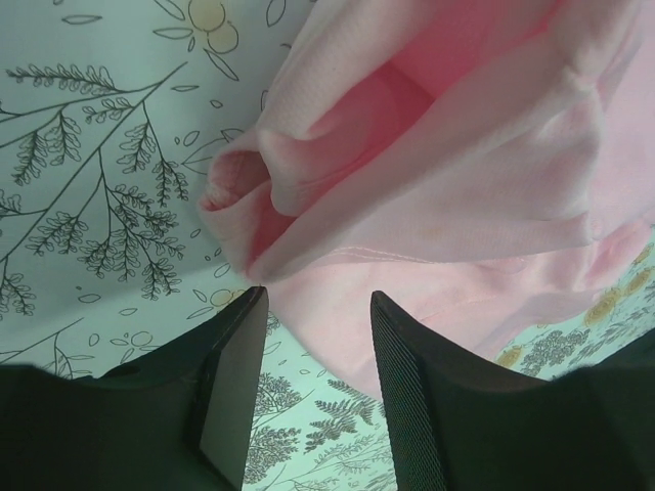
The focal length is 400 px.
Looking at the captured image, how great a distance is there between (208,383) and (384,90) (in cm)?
10.4

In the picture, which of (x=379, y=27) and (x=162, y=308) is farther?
(x=162, y=308)

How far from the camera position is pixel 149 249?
0.483ft

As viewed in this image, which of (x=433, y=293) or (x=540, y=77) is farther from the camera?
(x=433, y=293)

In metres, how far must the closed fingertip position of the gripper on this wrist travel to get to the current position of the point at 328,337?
0.067

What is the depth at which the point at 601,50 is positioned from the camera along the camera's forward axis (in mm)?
56

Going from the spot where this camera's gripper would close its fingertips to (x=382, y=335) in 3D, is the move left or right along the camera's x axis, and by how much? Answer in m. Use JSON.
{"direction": "right", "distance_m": 0.020}

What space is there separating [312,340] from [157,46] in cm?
14.6

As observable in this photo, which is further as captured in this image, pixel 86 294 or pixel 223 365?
pixel 86 294

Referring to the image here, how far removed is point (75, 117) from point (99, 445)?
0.105m

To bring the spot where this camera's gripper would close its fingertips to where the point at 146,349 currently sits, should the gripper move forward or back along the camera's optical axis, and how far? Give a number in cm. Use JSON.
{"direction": "forward", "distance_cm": 2.1}

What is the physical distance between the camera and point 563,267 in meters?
0.220

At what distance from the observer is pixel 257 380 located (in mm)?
128

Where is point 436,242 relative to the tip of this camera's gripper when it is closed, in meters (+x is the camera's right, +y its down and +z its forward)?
(0.051, -0.021, 0.021)

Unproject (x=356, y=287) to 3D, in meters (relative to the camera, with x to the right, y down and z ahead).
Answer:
(0.018, 0.019, 0.200)

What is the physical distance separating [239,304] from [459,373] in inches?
2.80

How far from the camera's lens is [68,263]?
0.452 feet

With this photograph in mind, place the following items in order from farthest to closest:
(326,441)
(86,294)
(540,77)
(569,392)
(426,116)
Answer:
(326,441) > (86,294) > (426,116) > (540,77) > (569,392)

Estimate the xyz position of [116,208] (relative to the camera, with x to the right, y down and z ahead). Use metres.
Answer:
(-0.069, -0.014, 0.135)

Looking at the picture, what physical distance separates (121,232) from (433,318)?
172mm

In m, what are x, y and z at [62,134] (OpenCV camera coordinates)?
(-0.076, -0.034, 0.117)

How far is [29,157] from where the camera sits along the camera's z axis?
11.7cm

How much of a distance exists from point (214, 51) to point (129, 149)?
0.041 m

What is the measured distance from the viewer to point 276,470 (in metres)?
0.266

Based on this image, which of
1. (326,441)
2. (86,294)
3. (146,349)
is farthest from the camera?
(326,441)

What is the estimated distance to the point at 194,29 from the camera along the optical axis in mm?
117

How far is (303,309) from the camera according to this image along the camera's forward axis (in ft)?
0.627
